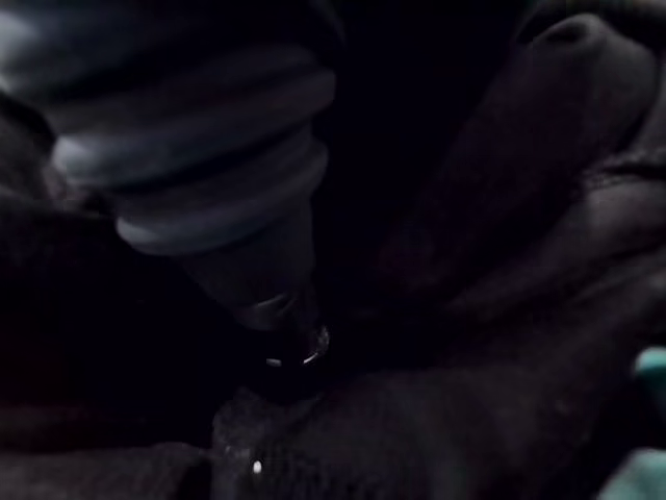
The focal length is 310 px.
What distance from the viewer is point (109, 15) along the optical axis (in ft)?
0.25

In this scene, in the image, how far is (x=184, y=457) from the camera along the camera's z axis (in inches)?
2.67

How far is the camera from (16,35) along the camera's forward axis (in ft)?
0.27

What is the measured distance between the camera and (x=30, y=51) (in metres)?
0.08

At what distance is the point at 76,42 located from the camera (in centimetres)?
7.9

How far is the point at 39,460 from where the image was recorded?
0.06 meters

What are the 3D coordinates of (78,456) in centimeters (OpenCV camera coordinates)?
(-4.4, 3.5, 5.7)

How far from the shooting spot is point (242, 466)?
8.2 cm

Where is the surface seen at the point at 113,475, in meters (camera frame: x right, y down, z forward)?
(-0.036, 0.037, 0.054)

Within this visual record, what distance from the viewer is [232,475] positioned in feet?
0.23

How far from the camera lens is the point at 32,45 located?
3.21 inches
